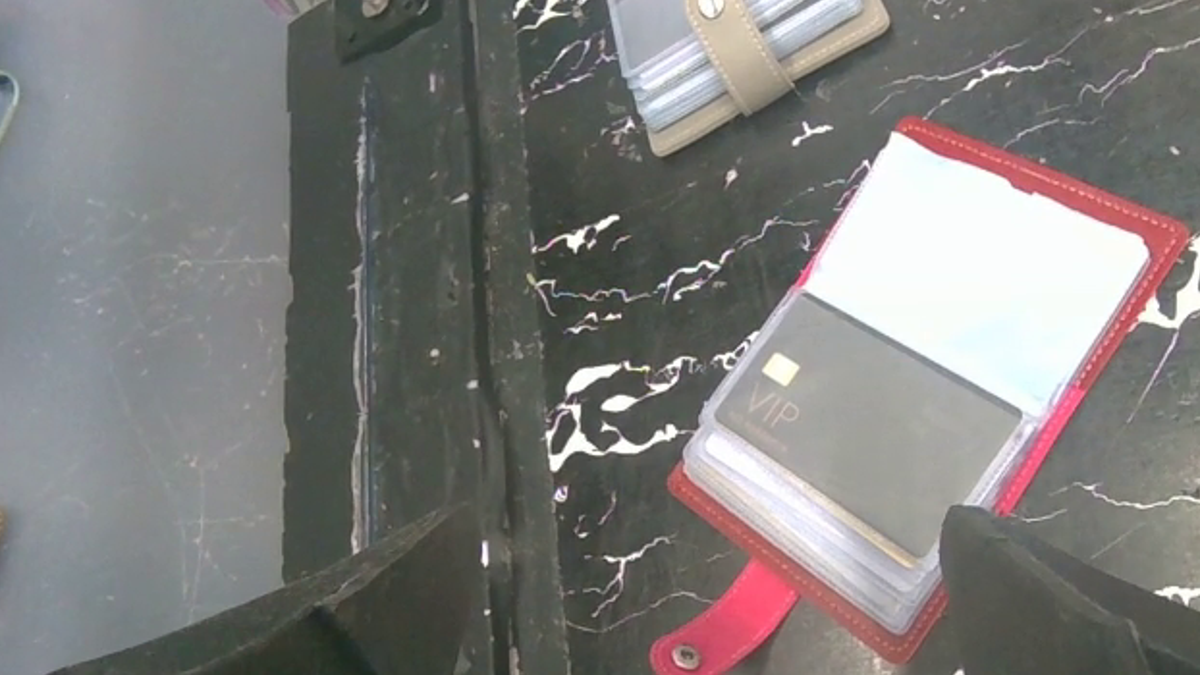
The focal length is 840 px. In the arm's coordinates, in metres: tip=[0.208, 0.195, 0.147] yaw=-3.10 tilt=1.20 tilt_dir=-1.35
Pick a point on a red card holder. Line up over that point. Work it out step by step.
Red card holder: at (714, 641)
Going straight down, the gripper lands at: (871, 578)
Offset right in the image ≈ -0.054 m
Offset up in the image ≈ -0.018 m
Image right, in the arm's axes = (cos(yaw), sin(yaw)) = (cos(-3.10), sin(-3.10)) = (-0.999, -0.042)
Image up, in the arm's axes = (-sin(yaw), cos(yaw)) = (0.042, -0.999)
Move = offset right × image right + offset up × image up = -0.054 × (-0.999, -0.042) + (-0.018) × (0.042, -0.999) = (0.053, 0.020) m
New position = tip + move = (0.208, 0.195) + (0.053, 0.020) = (0.261, 0.215) m
Length of the move = √(0.053² + 0.020²) = 0.057 m
Lined up before moving (within 0.02 m)? 0.057 ≥ 0.02, so no
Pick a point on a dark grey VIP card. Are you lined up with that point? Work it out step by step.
Dark grey VIP card: at (863, 417)
Going straight down, the gripper lands at: (871, 578)
Offset right in the image ≈ 0.001 m
Offset up in the image ≈ 0.049 m
Image right, in the arm's axes = (cos(yaw), sin(yaw)) = (cos(-3.10), sin(-3.10)) = (-0.999, -0.042)
Image up, in the arm's axes = (-sin(yaw), cos(yaw)) = (0.042, -0.999)
Move = offset right × image right + offset up × image up = 0.001 × (-0.999, -0.042) + 0.049 × (0.042, -0.999) = (0.001, -0.049) m
New position = tip + move = (0.208, 0.195) + (0.001, -0.049) = (0.209, 0.146) m
Length of the move = √(0.001² + (-0.049)²) = 0.049 m
Lined up (within 0.02 m)? 0.049 ≥ 0.02, so no
